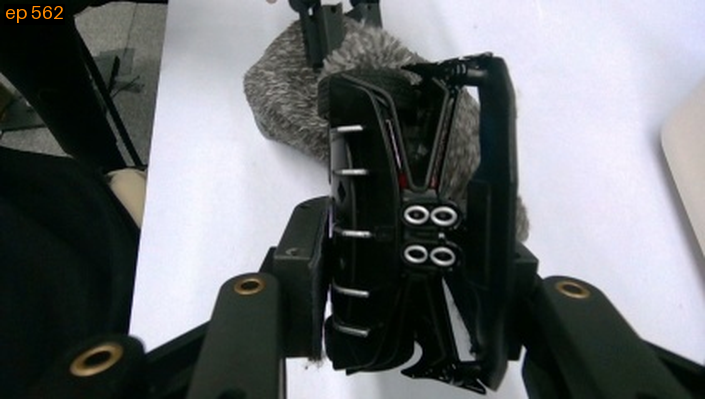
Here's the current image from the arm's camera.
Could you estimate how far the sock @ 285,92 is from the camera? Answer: 0.177 m
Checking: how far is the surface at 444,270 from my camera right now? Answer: 0.075 m
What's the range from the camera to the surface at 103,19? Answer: 1.416 m
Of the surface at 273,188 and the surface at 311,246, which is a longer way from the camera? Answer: the surface at 273,188
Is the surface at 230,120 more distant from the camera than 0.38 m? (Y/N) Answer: N
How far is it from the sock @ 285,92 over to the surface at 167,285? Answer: 0.119 m
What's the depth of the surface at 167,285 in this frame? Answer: 0.191 m
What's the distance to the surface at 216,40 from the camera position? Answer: 0.293 m
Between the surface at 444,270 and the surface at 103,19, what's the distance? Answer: 1.824 m
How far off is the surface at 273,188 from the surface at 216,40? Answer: 0.154 m
